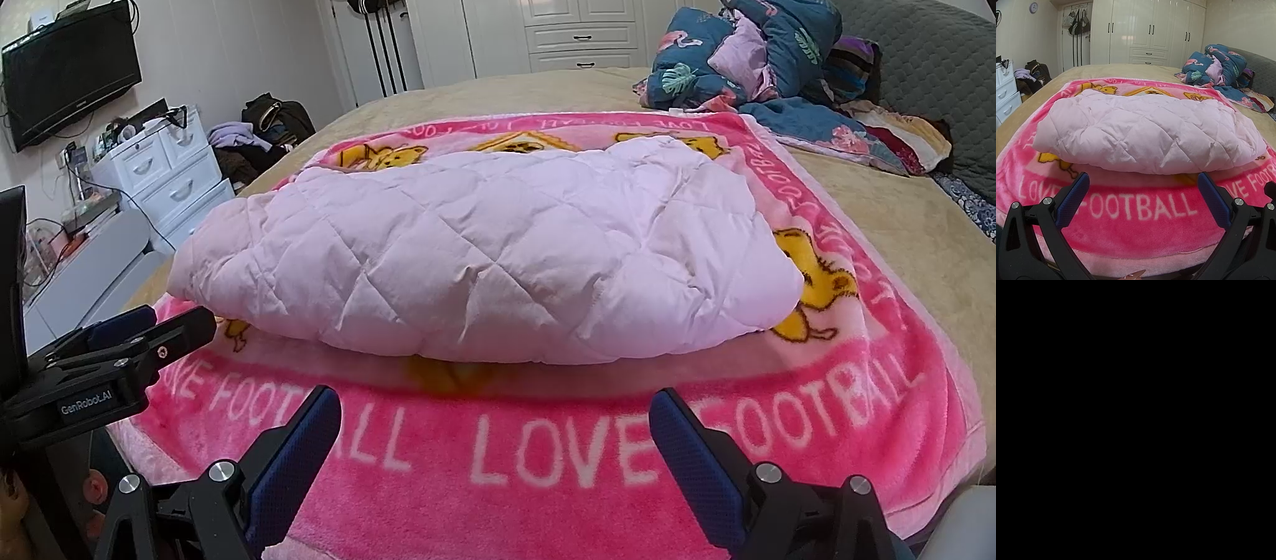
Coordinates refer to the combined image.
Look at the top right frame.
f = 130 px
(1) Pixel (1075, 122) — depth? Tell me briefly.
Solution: The depth of pixel (1075, 122) is 0.221 meters.
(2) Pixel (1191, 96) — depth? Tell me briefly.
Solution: The depth of pixel (1191, 96) is 0.694 meters.
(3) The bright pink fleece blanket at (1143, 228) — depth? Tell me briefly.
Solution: The depth of the bright pink fleece blanket at (1143, 228) is 0.185 meters.
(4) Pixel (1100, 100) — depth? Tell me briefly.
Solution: The depth of pixel (1100, 100) is 0.321 meters.
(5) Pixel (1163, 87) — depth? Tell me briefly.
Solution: The depth of pixel (1163, 87) is 0.755 meters.
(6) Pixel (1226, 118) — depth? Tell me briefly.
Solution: The depth of pixel (1226, 118) is 0.323 meters.
